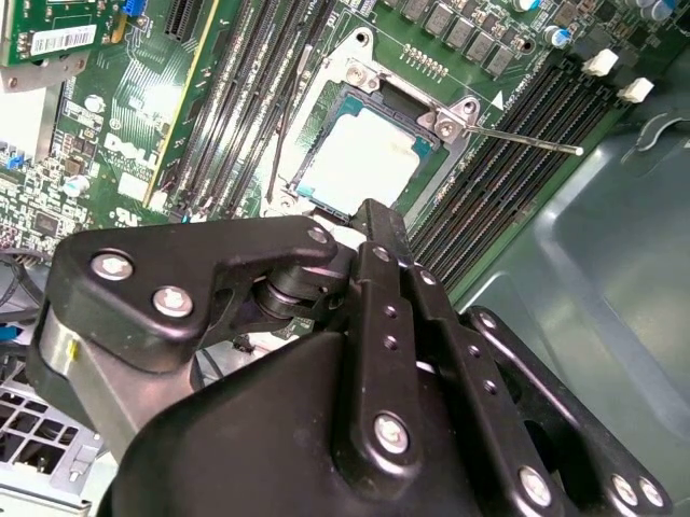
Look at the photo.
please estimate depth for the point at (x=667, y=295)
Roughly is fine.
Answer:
145 millimetres
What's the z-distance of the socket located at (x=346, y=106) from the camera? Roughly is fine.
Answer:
188 millimetres
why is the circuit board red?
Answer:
It isn't red, the board is green.
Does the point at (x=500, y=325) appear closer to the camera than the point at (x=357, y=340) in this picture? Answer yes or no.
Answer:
no
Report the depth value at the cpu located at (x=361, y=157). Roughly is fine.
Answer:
198 millimetres
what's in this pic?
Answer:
A black robotic hand reaching over a green computer motherboard with a processor and memory slots inside a metal case.
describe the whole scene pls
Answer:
A black multi-fingered robot hand with exposed screws comes in from the bottom of the view, over an open computer chassis. Beyond the fingers is a green motherboard with a shiny processor in its socket and banks of dark memory slots on both sides. A bare grey metal case surface fills the right side, and some cables and a vented grille show at the lower left.
